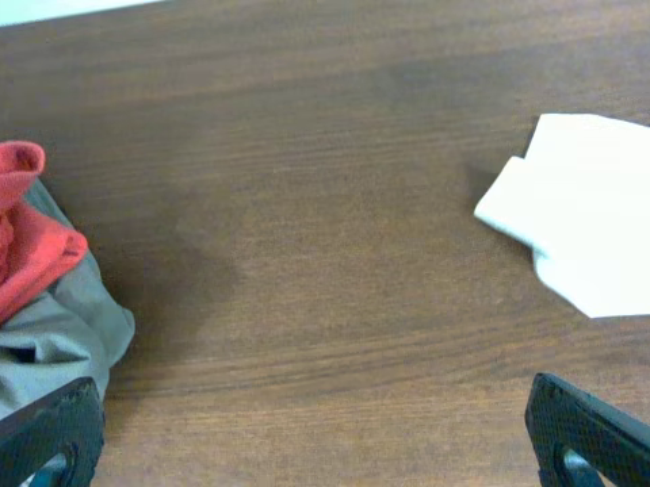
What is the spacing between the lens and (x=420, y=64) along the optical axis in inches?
15.37

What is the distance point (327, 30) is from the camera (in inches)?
16.69

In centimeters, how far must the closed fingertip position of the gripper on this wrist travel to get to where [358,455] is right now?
18.6

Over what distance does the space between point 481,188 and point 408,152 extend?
6.3 cm

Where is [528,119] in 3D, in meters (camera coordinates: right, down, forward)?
(0.162, -0.099, 0.351)

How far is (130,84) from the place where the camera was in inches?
16.55

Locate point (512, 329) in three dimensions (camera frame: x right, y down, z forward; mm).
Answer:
(119, 54, 279)

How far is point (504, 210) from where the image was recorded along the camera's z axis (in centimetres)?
31.4

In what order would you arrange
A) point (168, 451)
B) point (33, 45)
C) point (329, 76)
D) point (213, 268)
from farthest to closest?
point (33, 45), point (329, 76), point (213, 268), point (168, 451)

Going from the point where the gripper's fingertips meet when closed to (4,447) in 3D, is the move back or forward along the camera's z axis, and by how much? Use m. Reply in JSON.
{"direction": "back", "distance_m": 0.029}

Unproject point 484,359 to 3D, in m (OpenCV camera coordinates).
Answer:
(0.099, 0.072, 0.273)

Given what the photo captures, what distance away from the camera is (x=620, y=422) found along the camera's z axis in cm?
7.1

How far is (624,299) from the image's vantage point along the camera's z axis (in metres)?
0.279

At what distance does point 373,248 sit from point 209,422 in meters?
0.158

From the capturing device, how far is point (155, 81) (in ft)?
1.374

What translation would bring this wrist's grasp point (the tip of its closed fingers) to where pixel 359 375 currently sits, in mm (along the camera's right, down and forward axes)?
(24, 49, 182)

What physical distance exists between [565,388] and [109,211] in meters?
0.355

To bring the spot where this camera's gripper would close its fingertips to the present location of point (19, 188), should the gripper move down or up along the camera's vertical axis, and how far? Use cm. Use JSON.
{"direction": "up", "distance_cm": 6.6}

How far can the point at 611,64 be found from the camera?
0.367 m

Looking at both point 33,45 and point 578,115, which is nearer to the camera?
point 578,115

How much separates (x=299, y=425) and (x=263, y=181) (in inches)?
7.26

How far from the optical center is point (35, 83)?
43.8 centimetres

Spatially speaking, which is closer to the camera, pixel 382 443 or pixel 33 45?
pixel 382 443

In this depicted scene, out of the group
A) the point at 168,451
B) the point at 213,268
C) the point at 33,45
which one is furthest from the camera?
the point at 33,45

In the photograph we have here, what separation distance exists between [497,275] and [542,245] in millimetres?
37

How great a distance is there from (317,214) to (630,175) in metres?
0.228

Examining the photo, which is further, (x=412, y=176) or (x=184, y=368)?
(x=412, y=176)
